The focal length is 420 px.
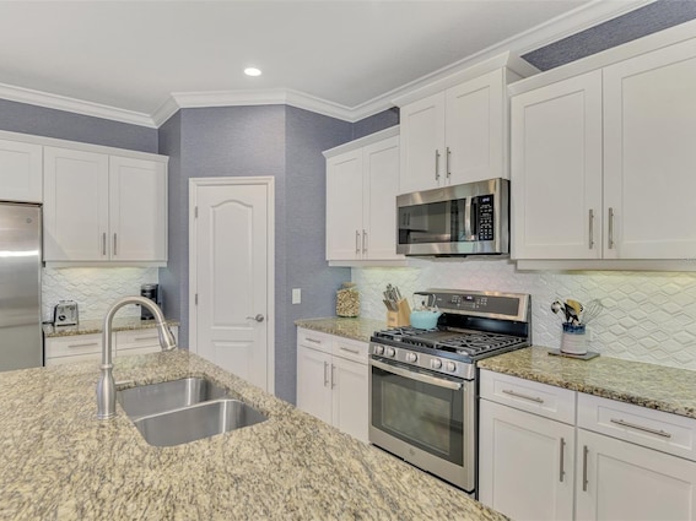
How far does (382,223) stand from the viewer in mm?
3168

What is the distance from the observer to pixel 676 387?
1.72 meters

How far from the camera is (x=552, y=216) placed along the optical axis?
2.18 metres

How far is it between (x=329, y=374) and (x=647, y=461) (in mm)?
1972

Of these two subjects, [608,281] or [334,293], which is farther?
[334,293]

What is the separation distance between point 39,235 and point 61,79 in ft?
3.96

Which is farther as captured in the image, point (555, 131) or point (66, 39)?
point (66, 39)

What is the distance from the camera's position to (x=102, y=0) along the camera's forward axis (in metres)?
2.19

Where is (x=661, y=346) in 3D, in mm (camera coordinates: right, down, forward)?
(1503, 413, 2064)

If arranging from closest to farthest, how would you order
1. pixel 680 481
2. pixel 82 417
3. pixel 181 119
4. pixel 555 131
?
pixel 82 417 → pixel 680 481 → pixel 555 131 → pixel 181 119

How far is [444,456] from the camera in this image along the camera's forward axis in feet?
7.37

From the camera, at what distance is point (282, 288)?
340cm

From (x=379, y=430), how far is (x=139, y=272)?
2.63m

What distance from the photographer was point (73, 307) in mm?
3301

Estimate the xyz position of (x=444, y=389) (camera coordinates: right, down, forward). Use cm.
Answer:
(51, 68, 224)

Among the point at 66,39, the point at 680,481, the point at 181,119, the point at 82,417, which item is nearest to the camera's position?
the point at 82,417

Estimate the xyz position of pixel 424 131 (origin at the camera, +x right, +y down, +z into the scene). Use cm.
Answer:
(49, -83, 272)

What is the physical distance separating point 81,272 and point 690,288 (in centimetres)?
418

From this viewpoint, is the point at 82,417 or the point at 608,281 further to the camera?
the point at 608,281

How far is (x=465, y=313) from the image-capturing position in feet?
9.20

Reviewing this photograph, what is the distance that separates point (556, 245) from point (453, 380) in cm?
87

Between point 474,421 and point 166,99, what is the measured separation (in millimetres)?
3370

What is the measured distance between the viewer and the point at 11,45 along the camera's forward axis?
102 inches
